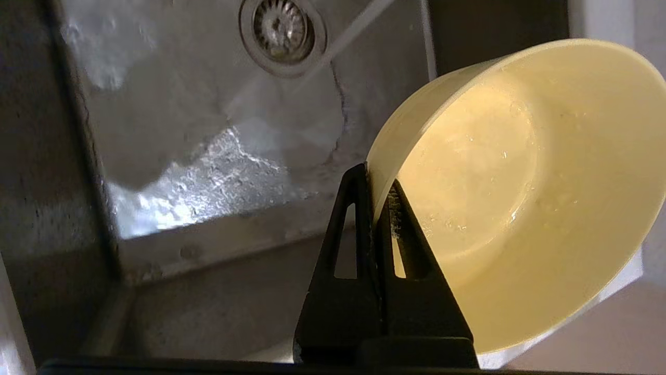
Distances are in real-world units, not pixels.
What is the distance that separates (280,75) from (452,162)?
32.0 cm

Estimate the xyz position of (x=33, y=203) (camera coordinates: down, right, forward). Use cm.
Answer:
(0.8, -19.3, 21.2)

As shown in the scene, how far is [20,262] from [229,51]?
0.305m

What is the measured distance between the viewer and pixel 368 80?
48.4 centimetres

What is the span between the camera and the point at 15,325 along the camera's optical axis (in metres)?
0.166

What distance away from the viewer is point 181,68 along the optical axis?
378 millimetres

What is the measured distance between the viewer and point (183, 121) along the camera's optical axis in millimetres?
382

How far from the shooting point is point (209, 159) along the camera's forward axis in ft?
1.299

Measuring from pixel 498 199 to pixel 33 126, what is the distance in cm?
31.3

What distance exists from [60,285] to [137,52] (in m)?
0.252

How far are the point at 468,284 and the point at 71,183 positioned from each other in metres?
0.328

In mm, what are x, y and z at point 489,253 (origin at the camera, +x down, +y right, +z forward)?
(34, 85, 185)

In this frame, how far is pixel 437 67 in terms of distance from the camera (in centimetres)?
52.4

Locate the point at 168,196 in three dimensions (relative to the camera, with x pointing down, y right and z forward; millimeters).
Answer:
(5, -187, 378)

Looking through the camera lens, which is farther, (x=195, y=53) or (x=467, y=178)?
(x=195, y=53)

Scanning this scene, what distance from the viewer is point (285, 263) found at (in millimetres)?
389

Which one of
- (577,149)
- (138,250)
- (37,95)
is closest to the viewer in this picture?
(577,149)

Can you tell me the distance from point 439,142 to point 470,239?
0.059m

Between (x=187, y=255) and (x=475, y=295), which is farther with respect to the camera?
(x=187, y=255)

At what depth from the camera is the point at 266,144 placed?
42.6 centimetres

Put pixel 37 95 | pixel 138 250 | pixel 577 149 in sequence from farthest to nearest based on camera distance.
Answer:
pixel 138 250, pixel 37 95, pixel 577 149

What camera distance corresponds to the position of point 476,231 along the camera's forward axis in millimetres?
184
